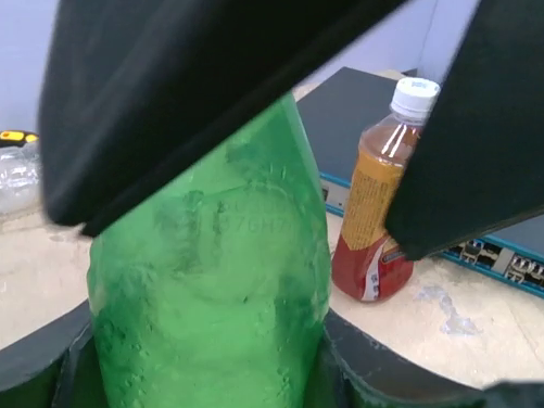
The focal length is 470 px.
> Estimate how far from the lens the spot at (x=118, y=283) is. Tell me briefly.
8.4cm, roughly.
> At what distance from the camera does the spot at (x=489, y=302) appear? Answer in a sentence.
The depth is 42.0cm.
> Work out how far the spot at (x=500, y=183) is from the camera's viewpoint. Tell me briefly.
Roughly 8.8cm from the viewpoint.
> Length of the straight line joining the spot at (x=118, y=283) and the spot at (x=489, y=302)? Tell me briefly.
Just about 40.6cm.
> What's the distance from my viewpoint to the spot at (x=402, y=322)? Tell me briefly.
39.2cm.
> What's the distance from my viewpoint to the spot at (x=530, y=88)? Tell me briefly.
Estimated at 8.4cm.
